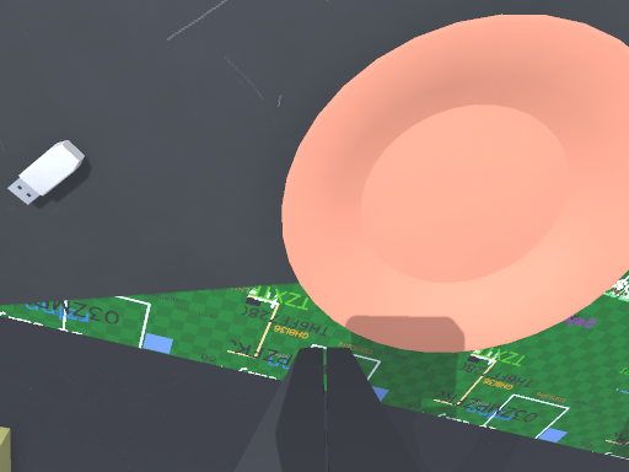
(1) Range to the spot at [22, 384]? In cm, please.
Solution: 126.3 centimeters from the camera.
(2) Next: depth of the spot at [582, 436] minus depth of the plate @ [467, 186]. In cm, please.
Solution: 13.9 centimeters farther.
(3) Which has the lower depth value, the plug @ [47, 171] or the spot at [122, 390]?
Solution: Pretty sure it's the plug @ [47, 171].
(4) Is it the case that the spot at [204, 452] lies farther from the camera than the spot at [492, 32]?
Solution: Yes.
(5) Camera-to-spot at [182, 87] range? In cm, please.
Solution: 21.0 centimeters from the camera.
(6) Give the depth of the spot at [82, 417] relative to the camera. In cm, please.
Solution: I'd say 135.0 centimeters.
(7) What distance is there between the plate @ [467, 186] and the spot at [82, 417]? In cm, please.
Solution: It's about 146.1 centimeters.
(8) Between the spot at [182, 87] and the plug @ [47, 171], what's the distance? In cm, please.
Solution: I get 8.0 centimeters.
